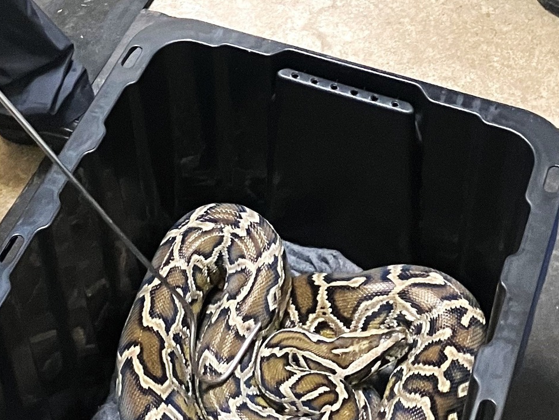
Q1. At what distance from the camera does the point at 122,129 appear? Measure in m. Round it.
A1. 1.98m.

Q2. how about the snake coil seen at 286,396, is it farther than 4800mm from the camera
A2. No.

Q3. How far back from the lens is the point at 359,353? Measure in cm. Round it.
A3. 194cm.

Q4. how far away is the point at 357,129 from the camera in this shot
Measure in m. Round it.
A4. 1.97m.

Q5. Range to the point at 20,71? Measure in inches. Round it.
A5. 88in.

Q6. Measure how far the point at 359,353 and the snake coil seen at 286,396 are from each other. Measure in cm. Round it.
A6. 10cm.

